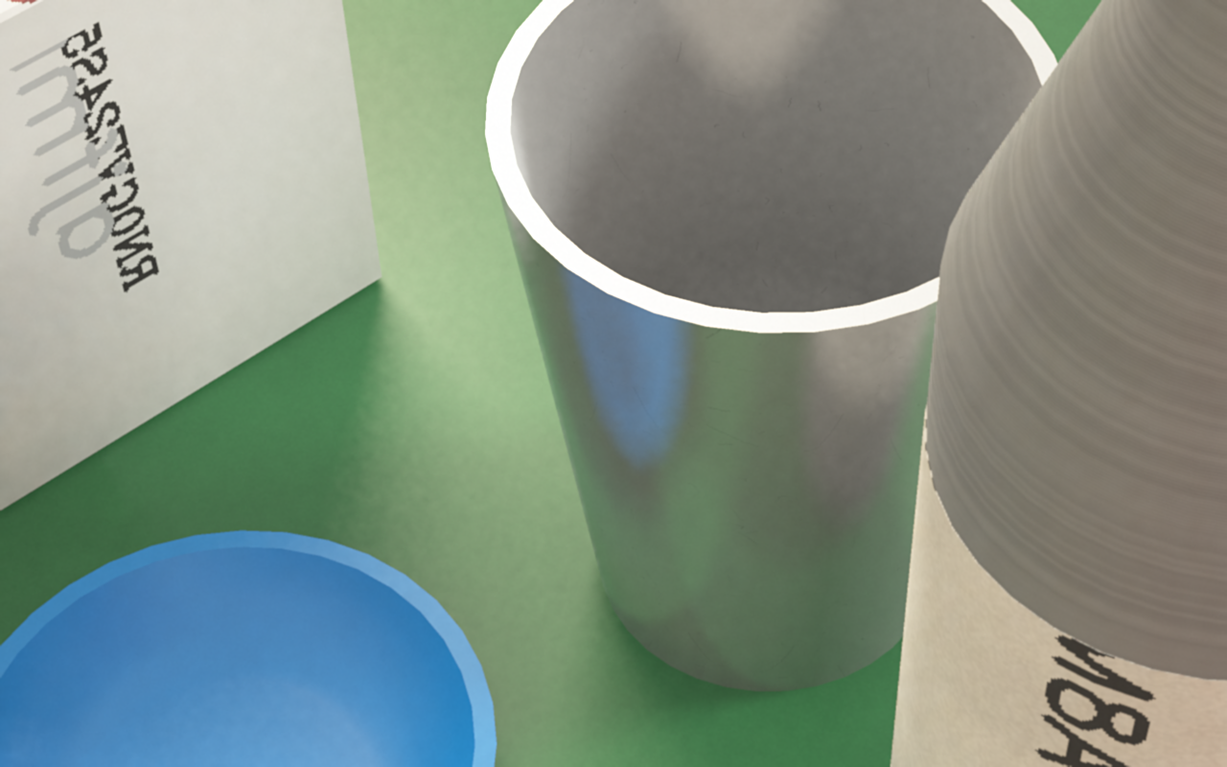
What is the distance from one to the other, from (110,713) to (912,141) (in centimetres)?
14.4

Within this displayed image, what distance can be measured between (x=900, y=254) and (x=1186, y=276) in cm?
16.0

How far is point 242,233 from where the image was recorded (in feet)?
1.37

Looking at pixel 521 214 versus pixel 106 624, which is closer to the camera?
pixel 521 214

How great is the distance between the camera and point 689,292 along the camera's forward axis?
40.2cm

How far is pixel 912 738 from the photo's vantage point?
1.015 ft

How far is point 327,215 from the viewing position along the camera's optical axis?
1.411 feet

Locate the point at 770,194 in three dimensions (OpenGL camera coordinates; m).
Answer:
(0.023, 0.028, -0.392)

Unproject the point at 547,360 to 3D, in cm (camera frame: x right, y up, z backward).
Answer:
(-0.9, 0.3, -35.7)

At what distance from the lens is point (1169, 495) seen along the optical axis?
0.789 feet

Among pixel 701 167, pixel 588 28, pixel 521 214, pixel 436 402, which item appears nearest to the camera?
pixel 521 214

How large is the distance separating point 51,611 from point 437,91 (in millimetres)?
135

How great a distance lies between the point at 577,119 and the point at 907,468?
67 millimetres

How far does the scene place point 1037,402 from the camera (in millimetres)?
246

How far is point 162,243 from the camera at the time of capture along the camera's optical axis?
40.7 centimetres

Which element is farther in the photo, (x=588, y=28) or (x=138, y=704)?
(x=138, y=704)

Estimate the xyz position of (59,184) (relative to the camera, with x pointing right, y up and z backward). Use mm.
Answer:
(-81, 29, -385)

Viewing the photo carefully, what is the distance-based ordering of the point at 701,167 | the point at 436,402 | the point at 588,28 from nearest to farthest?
the point at 588,28, the point at 701,167, the point at 436,402

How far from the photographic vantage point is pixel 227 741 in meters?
0.39

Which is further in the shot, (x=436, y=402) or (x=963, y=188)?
(x=436, y=402)

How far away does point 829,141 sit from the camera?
38.3cm

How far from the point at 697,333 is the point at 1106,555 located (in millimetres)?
80

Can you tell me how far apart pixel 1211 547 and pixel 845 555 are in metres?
0.12
